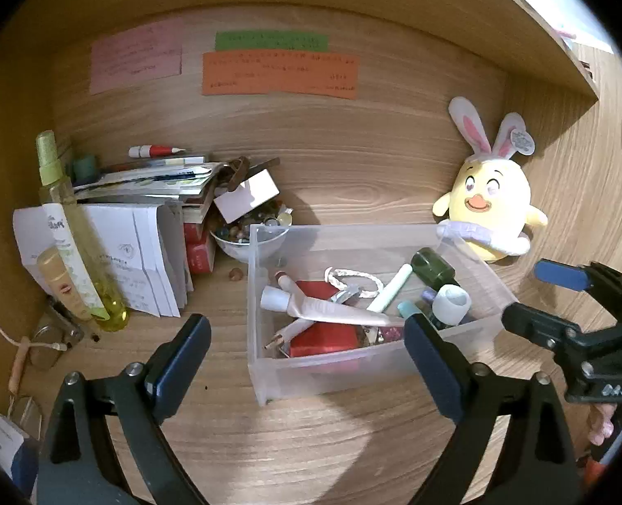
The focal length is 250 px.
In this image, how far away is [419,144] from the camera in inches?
14.41

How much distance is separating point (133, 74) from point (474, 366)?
42.6 cm

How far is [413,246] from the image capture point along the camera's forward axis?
12.53 inches

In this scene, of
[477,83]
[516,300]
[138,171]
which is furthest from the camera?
[477,83]

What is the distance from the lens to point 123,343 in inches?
8.07

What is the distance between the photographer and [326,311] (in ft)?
0.707

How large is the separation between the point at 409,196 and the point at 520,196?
203 mm

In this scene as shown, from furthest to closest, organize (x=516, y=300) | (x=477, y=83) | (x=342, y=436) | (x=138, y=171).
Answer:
(x=477, y=83)
(x=138, y=171)
(x=516, y=300)
(x=342, y=436)

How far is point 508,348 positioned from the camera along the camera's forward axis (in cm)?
22.8

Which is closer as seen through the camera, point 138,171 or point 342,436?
point 342,436

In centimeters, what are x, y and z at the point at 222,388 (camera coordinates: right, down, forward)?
(-7.8, 12.2, 19.2)

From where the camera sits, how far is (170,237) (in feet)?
0.710

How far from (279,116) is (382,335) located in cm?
29.7

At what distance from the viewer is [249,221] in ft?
0.961

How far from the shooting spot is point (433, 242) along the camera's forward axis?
32.1 cm

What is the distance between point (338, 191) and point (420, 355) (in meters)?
0.326

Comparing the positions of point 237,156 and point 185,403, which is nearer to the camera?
point 185,403

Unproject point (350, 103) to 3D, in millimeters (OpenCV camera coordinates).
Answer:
(56, -210, 309)

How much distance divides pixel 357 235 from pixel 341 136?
6.12 inches

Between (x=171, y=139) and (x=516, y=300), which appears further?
(x=171, y=139)

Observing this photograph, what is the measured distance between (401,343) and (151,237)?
21.7cm

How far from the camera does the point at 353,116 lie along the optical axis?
322 millimetres

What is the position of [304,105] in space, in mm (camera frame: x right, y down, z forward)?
(-9, -198, 301)
